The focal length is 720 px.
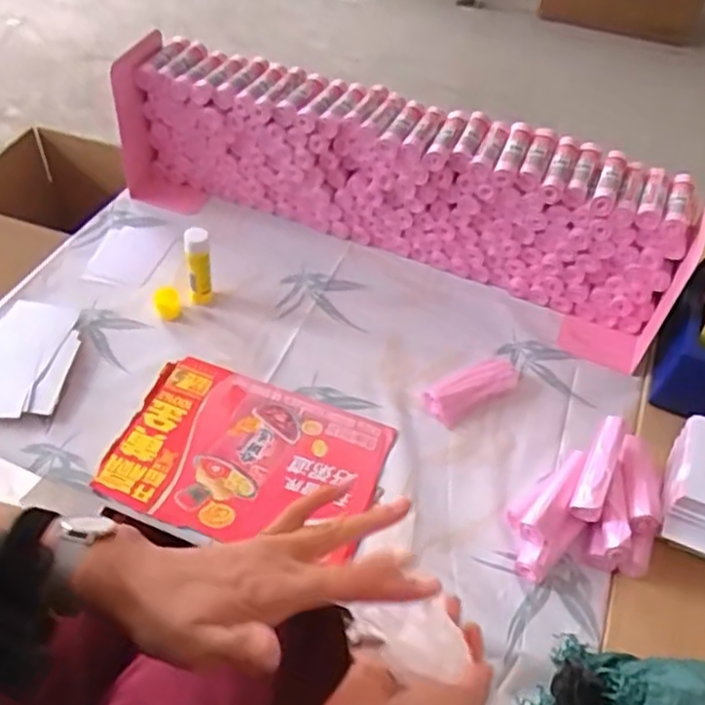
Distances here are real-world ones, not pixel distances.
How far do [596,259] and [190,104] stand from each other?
1.927ft

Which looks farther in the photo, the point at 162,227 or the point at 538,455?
the point at 162,227

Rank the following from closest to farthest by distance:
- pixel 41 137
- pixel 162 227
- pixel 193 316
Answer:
pixel 193 316 → pixel 162 227 → pixel 41 137

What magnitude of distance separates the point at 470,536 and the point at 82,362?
49.1 cm

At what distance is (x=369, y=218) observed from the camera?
101.9 centimetres

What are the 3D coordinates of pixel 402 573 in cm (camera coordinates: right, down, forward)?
(2.8, 12.4, 40.7)

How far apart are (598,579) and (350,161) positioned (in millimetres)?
598

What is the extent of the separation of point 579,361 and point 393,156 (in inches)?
14.03

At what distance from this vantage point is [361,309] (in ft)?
3.16

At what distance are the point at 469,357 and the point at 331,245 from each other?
0.28 metres

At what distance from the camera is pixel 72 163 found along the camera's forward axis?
1.49 metres

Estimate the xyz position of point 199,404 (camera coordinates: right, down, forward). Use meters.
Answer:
(-0.175, 0.060, 0.824)

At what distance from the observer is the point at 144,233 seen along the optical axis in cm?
101.6

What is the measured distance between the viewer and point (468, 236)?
97.5 cm

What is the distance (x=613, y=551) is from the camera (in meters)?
0.70

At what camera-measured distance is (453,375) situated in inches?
34.30

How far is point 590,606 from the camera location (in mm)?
705

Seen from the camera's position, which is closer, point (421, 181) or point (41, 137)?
point (421, 181)

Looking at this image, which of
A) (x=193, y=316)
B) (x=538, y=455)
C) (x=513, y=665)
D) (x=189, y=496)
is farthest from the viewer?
(x=193, y=316)

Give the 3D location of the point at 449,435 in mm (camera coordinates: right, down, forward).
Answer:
(111, 95, 824)

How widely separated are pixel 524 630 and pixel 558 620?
0.115 ft

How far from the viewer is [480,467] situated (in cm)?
79.8
